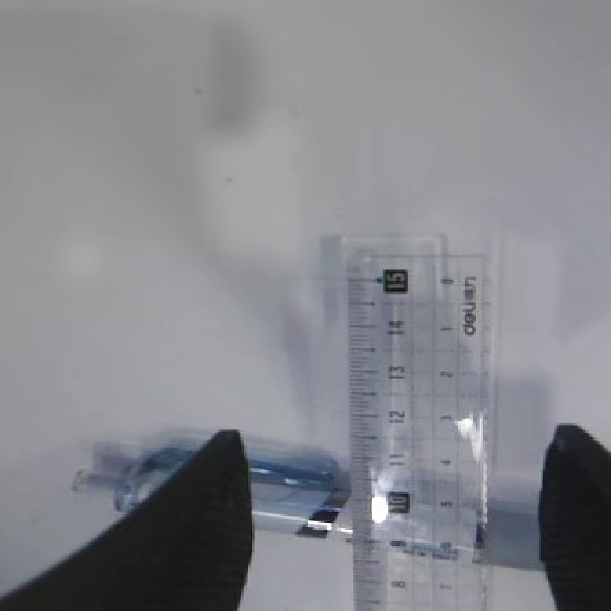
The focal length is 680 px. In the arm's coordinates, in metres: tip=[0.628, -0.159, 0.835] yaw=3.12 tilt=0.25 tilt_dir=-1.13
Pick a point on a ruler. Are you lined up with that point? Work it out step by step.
Ruler: pixel (419, 414)
Spot straight below the gripper: (403, 392)
Offset right in the image ≈ 0.003 m
Offset up in the image ≈ -0.005 m
Image right, in the arm's axes = (cos(yaw), sin(yaw)) = (cos(3.12), sin(3.12)) = (-1.000, 0.022)
Image up, in the arm's axes = (-sin(yaw), cos(yaw)) = (-0.022, -1.000)
Move = offset right × image right + offset up × image up = 0.003 × (-1.000, 0.022) + (-0.005) × (-0.022, -1.000) = (-0.003, 0.005) m
Goal = tip + move = (0.628, -0.159) + (-0.003, 0.005) = (0.625, -0.154) m
Length of the move = √((-0.003)² + 0.005²) = 0.006 m
Lined up (within 0.02 m)? 0.006 < 0.02, so yes
